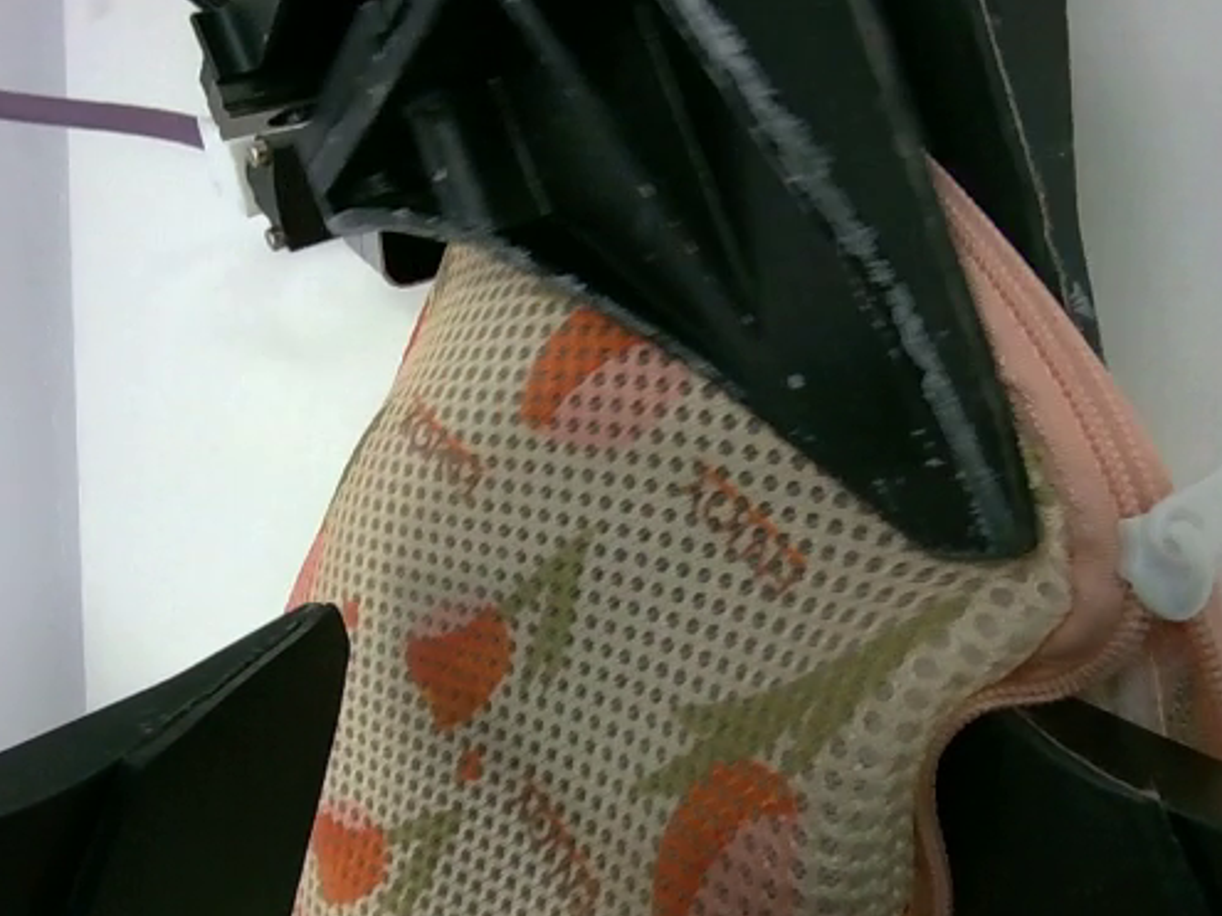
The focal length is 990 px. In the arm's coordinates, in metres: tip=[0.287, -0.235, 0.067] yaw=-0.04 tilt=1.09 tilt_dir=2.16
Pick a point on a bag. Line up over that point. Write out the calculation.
Bag: at (625, 850)
Where the gripper would land: (596, 619)
Error right in the picture ≈ 0.024 m
Error up in the picture ≈ -0.023 m
Picture right, in the arm's axes = (cos(yaw), sin(yaw)) = (cos(-0.04), sin(-0.04)) = (0.999, -0.040)
Picture up, in the arm's axes = (-sin(yaw), cos(yaw)) = (0.040, 0.999)
Move = error right × picture right + error up × picture up = 0.024 × (0.999, -0.040) + (-0.023) × (0.040, 0.999) = (0.023, -0.024) m
Goal = tip + move = (0.287, -0.235) + (0.023, -0.024) = (0.310, -0.259) m
Distance to move = √(0.023² + (-0.024)²) = 0.033 m
Lined up before the move (within 0.02 m)? 0.033 ≥ 0.02, so no
